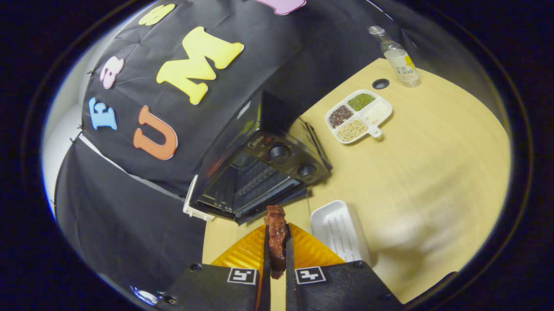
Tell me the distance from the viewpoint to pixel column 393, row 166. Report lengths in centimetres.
It's 22.8 centimetres away.
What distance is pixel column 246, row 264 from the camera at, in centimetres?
It's about 6.8 centimetres away.
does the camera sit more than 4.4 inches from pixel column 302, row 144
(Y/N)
Y
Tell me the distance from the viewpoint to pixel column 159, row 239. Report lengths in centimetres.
Estimated at 60.7 centimetres.
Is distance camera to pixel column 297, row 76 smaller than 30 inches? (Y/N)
Y
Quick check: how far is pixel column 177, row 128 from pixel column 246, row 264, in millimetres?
approx 767 millimetres
